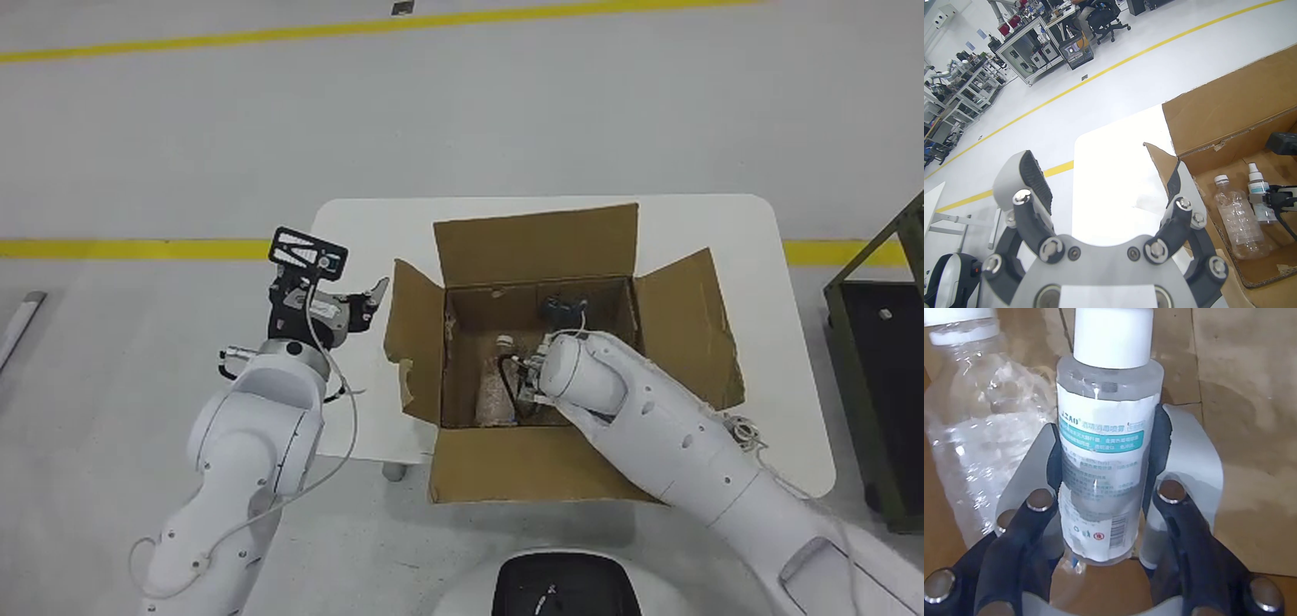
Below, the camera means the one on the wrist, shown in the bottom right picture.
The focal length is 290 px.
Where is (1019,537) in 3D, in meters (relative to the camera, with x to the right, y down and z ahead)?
(-0.025, 0.020, 0.077)

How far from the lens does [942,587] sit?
0.070 m

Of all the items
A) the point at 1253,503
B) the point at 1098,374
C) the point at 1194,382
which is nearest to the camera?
the point at 1098,374

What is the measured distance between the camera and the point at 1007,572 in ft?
0.226

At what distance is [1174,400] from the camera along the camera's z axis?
137 mm

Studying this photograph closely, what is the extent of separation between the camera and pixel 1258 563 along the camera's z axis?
170mm

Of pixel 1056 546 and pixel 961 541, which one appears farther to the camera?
pixel 961 541

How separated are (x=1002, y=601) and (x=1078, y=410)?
56 mm

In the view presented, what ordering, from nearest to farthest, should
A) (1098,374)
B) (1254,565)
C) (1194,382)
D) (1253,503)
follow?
(1098,374) → (1194,382) → (1253,503) → (1254,565)

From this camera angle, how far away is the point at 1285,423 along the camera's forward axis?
12.3cm

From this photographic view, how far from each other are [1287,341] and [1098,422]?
0.083 m

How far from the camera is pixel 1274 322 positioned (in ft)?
0.340

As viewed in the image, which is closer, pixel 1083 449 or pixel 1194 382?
pixel 1083 449

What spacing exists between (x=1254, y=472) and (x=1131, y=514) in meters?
0.069

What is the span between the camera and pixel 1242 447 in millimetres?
136

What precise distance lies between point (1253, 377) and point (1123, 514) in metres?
0.080

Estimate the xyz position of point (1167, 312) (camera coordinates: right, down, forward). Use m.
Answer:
(0.023, -0.063, 0.115)

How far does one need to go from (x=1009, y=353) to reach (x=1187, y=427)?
0.113 metres

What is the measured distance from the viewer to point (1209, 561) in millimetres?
71

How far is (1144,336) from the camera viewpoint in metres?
0.086

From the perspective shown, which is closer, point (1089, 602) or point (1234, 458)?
point (1234, 458)

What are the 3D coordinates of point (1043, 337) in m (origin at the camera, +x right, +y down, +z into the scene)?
(-0.036, -0.065, 0.142)
